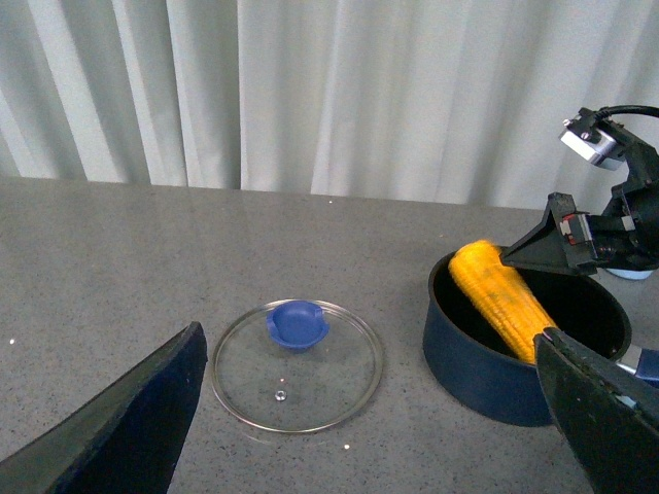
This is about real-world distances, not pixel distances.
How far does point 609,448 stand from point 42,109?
0.903 m

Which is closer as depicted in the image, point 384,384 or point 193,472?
point 193,472

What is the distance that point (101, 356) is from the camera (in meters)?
0.411

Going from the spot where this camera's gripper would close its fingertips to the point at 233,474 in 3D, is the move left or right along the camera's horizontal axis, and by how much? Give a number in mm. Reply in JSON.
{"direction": "left", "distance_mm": 82}

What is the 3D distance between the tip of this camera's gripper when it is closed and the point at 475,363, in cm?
26.5

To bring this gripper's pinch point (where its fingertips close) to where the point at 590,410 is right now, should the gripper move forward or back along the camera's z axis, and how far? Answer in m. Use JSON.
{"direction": "back", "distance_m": 0.021}

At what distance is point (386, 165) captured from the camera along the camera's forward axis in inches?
28.41

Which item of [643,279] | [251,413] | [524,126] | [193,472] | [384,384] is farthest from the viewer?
[524,126]

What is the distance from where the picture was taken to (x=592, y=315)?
0.382 metres

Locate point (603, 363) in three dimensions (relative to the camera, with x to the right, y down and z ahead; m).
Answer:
(0.055, 0.022, 0.082)

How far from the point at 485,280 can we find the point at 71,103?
0.706 metres

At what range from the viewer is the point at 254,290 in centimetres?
50.7

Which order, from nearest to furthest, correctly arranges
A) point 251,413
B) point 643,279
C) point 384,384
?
1. point 251,413
2. point 384,384
3. point 643,279

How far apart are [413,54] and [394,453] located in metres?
0.539

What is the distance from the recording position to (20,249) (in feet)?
1.913

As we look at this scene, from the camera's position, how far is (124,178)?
2.504 feet

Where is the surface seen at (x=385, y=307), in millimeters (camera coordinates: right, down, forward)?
(67, 64, 485)

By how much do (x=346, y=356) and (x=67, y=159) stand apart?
2.275ft

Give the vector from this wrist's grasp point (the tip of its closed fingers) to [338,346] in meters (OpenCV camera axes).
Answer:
(0.001, 0.076, 0.326)

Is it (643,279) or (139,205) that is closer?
(643,279)

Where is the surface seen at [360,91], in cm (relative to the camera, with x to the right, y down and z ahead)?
(5.1, -25.6, 64.9)

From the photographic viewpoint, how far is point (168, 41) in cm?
63.0

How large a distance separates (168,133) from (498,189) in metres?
0.578

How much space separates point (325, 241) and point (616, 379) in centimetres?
53.7

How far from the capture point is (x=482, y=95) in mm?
626

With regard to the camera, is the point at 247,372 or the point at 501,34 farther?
the point at 501,34

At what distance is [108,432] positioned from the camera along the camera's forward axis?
65mm
